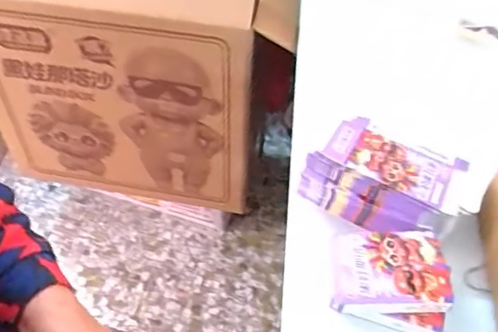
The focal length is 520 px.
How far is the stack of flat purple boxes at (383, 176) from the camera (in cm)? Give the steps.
Endpoints: (307, 154), (455, 218)
Actual size ≈ 15.3 cm
Size in pixels = √((455 − 307)² + (218 − 154)²) = 161 px
Distance from the camera = focal length × actual size ÷ size in pixels = 520 × 15.3 ÷ 161 = 49.4 cm
